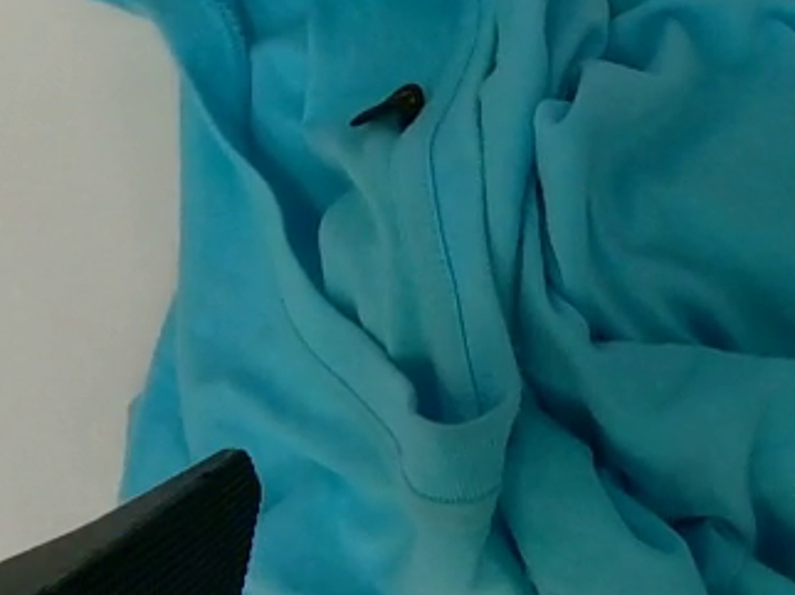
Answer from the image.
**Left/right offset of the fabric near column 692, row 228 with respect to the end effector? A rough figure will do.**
37 millimetres to the right, roughly.

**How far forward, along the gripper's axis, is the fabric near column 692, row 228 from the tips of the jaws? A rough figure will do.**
78 millimetres more.

